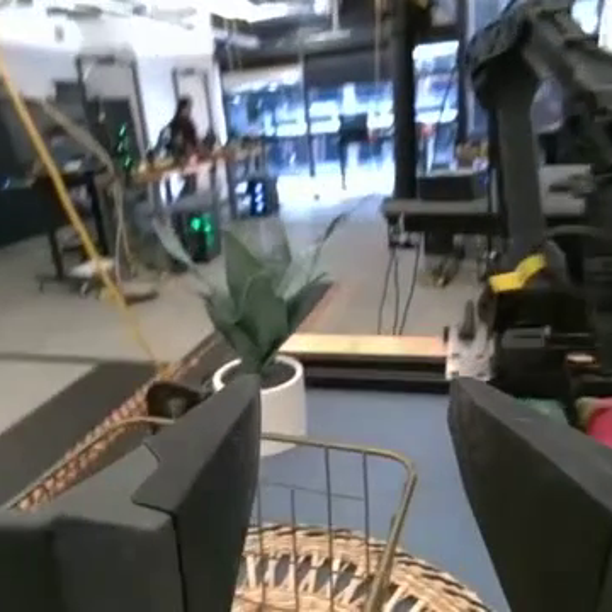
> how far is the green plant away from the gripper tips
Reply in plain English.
The Euclidean distance from the gripper fingertips to the green plant is 403 mm.
